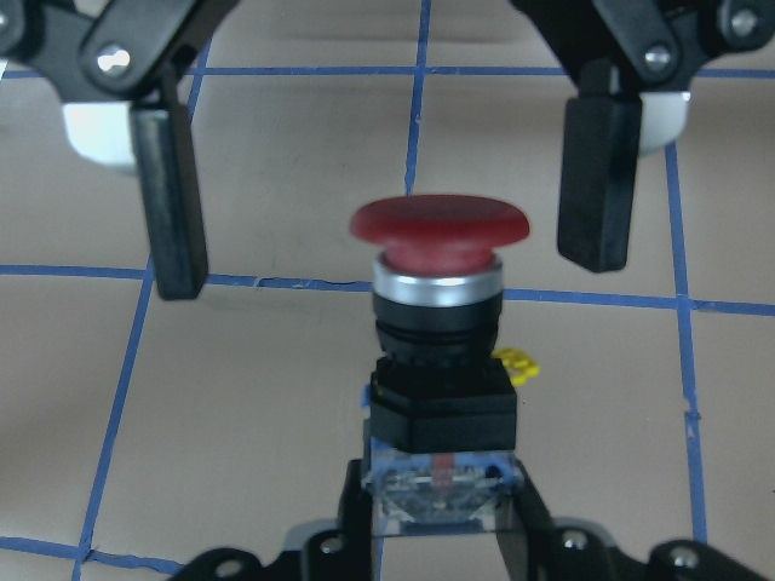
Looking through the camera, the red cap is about one hundred twenty millimetres away.
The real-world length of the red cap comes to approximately thirty-nine millimetres.
